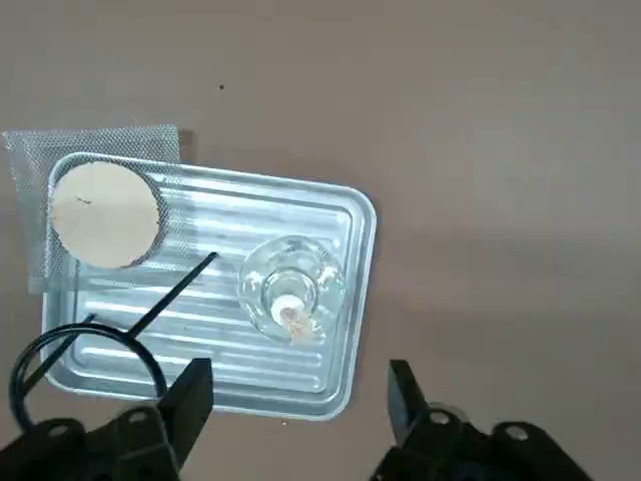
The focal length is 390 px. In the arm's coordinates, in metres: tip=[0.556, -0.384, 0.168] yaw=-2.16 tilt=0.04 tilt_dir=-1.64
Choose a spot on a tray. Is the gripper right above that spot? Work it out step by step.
Tray: at (234, 210)
Spot straight below the gripper: (306, 317)
Gap right in the image: about -0.059 m
Gap up in the image: about 0.062 m
Image right, in the arm's axes = (cos(yaw), sin(yaw)) = (cos(-2.16), sin(-2.16)) = (-0.556, -0.831)
Image up, in the arm's axes = (-sin(yaw), cos(yaw)) = (0.831, -0.556)
Move = gap right * image right + gap up * image up = -0.059 * (-0.556, -0.831) + 0.062 * (0.831, -0.556) = (0.084, 0.015) m
Goal = tip + move = (0.556, -0.384) + (0.084, 0.015) = (0.640, -0.369) m
Distance to move = sqrt(0.084^2 + 0.015^2) = 0.085 m
Lined up (within 0.02 m)? 0.085 >= 0.02, so no
